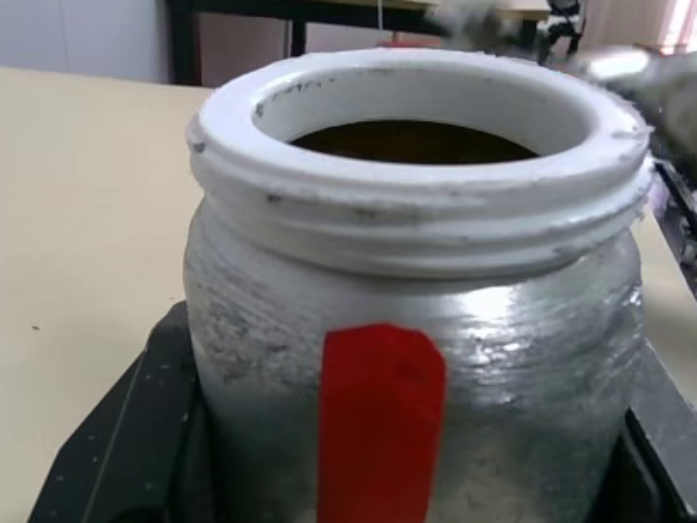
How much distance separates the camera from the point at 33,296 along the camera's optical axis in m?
0.352

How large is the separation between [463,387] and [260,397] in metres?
0.018

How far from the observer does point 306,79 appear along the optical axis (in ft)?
0.229

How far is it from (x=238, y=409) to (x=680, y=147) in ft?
1.182

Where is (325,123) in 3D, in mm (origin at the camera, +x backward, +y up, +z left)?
(-73, 15, 3)

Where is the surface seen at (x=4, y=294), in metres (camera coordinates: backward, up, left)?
(-0.352, -0.018, 0.183)

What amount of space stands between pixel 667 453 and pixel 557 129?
0.107 ft

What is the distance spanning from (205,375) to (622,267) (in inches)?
1.59

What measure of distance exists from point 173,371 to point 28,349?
0.283m

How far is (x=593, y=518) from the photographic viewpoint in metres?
0.068

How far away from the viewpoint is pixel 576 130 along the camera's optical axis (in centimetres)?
6.7

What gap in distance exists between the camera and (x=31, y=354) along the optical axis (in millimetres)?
313

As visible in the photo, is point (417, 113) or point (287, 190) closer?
point (287, 190)

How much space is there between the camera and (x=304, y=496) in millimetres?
61

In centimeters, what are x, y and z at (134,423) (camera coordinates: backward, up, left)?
(-6.4, -1.6, 2.1)

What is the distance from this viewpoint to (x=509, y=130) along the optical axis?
0.072m

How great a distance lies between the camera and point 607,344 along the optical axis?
2.34 inches

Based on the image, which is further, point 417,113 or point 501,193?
point 417,113

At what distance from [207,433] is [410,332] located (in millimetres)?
26

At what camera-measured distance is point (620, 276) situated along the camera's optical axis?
2.40 inches
